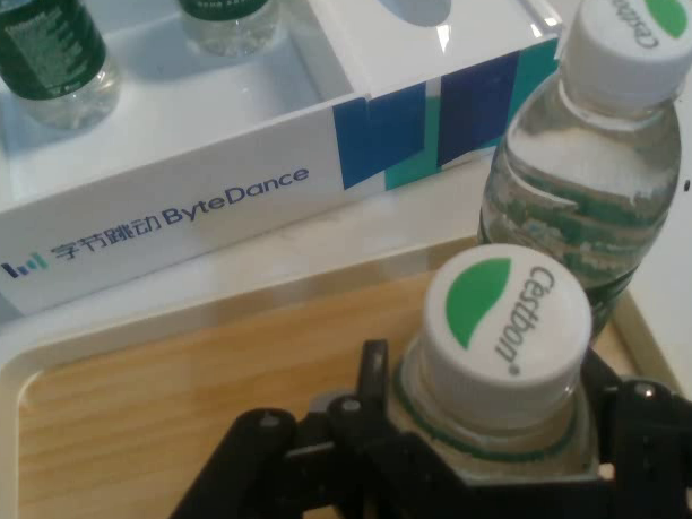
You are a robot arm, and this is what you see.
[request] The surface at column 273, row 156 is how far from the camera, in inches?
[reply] 12.9 in.
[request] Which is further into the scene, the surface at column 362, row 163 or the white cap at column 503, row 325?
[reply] The surface at column 362, row 163.
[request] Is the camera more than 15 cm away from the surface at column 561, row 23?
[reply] Yep.
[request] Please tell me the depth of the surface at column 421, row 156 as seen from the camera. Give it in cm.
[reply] 36.7 cm.
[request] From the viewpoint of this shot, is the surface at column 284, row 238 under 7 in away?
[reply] Nope.
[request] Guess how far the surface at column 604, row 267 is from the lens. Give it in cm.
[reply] 22.1 cm.
